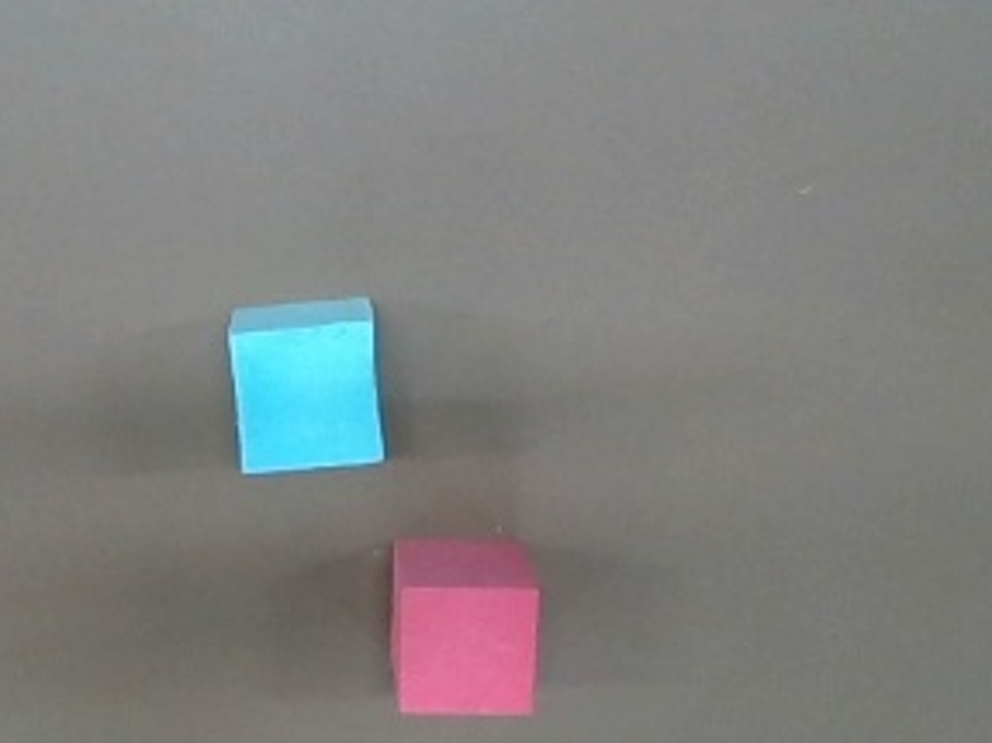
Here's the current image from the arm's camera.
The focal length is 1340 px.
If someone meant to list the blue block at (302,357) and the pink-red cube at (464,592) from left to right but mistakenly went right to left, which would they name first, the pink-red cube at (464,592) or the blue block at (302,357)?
The pink-red cube.
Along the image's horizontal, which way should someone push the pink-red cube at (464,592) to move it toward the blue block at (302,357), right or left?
Left.
